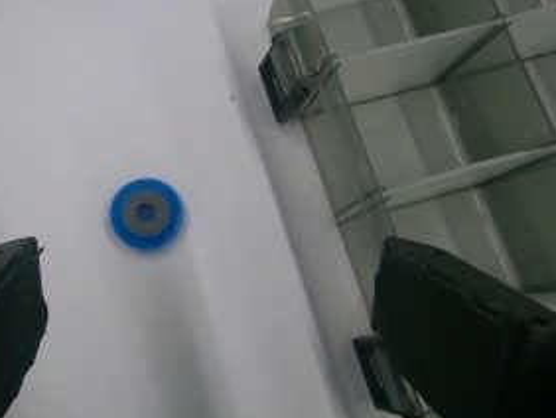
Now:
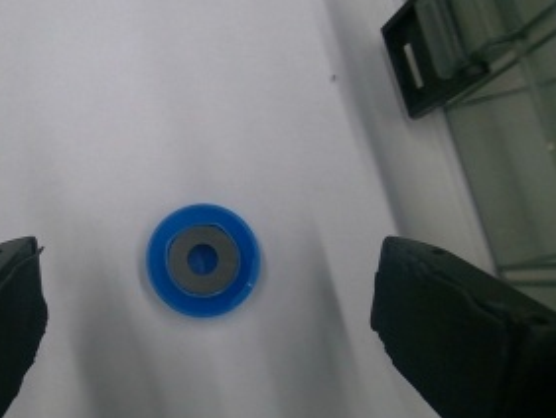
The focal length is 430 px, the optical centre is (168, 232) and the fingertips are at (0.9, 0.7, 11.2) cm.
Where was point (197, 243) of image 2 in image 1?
[142, 202]
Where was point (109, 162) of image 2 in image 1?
[84, 153]
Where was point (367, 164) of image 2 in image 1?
[254, 154]
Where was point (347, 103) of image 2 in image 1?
[241, 114]
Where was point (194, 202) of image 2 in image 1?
[140, 176]
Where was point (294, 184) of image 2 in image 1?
[206, 165]
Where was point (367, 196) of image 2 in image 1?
[255, 174]
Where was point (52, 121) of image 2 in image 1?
[45, 127]
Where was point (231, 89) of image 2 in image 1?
[164, 105]
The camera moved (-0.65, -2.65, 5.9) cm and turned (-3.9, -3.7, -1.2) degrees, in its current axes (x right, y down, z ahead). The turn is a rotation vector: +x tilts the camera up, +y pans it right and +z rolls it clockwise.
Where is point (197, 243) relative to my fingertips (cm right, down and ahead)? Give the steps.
In image 1: (142, 202)
Lens distortion: small
Corrected for the turn = (142, 202) rotated by (3.9, 3.7, 1.2) degrees = (171, 172)
Shift in y = 172 − 243 = -71 px
Pixels from centre = 172 − 232 = -60 px
Depth = (focal length × move down − pixels from centre × move ahead) / shift = (430 × (-2.65) − (-60) × 5.9) / (-71) = (-1139.5 − (-354)) / (-71) = -785.5 / (-71) = 11.1 cm
Right of the camera = (x − centre x) × depth / focal length = (197 − 168) × 11.1 / 430 = 0.7 cm
Down from the camera = (y − centre y) × depth / focal length = (243 − 232) × 11.1 / 430 = 0.3 cm
From the fingertips = (right, down, depth) − fingertips = (0.7, 0.3, 11.1) − (0.9, 0.7, 11.2) = (-0.2, -0.4, -0.1) cm
Between the fingers? yes
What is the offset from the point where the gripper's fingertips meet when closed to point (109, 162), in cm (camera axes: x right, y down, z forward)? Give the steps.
In image 1: (84, 153)
Lens distortion: small
Corrected for the turn = (84, 153) rotated by (3.9, 3.7, 1.2) degrees = (113, 122)
Shift in y = 122 − 162 = -40 px
Pixels from centre = 122 − 232 = -110 px
Depth = (focal length × move down − pixels from centre × move ahead) / shift = (430 × (-2.65) − (-110) × 5.9) / (-40) = (-1139.5 − (-649)) / (-40) = -490.5 / (-40) = 12.3 cm
Right of the camera = (x − centre x) × depth / focal length = (109 − 168) × 12.3 / 430 = -1.7 cm
Down from the camera = (y − centre y) × depth / focal length = (162 − 232) × 12.3 / 430 = -2.0 cm
From the fingertips = (right, down, depth) − fingertips = (-1.7, -2.0, 12.3) − (0.9, 0.7, 11.2) = (-2.6, -2.7, 1.1) cm
Between the fingers? no
